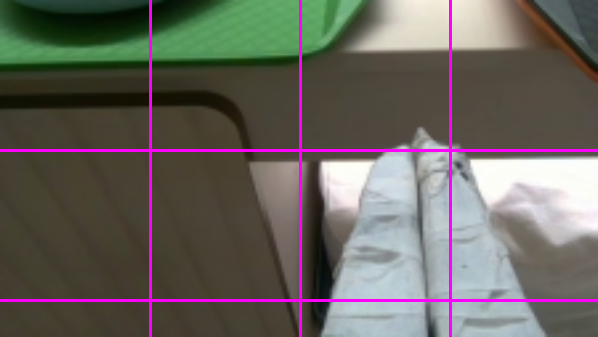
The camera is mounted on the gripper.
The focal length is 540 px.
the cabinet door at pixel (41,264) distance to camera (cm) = 53
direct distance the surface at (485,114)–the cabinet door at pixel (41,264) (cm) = 42
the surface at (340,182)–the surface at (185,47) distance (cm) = 32
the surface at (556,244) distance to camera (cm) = 56
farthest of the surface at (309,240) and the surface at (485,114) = surface at (309,240)
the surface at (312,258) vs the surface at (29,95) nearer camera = surface at (29,95)
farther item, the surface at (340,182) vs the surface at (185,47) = surface at (340,182)
